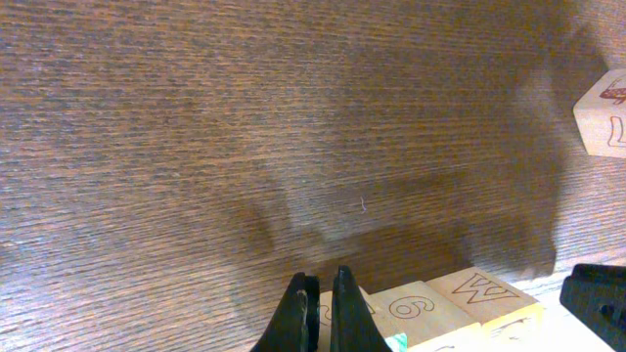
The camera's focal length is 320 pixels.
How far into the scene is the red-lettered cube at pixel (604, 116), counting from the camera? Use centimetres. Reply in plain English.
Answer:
Seen from the camera, the red-lettered cube at pixel (604, 116) lies at a depth of 14.1 centimetres.
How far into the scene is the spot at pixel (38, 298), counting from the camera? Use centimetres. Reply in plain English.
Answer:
Seen from the camera, the spot at pixel (38, 298) lies at a depth of 8.9 centimetres.
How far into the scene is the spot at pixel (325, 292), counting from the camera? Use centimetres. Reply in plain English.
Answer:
Seen from the camera, the spot at pixel (325, 292) lies at a depth of 12.0 centimetres.
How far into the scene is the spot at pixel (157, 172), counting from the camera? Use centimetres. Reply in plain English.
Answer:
Seen from the camera, the spot at pixel (157, 172) lies at a depth of 9.4 centimetres.
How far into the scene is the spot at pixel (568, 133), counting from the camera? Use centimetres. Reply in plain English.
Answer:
Seen from the camera, the spot at pixel (568, 133) lies at a depth of 15.4 centimetres.
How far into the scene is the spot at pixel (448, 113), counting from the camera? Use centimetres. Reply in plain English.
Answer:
Seen from the camera, the spot at pixel (448, 113) lies at a depth of 12.7 centimetres.
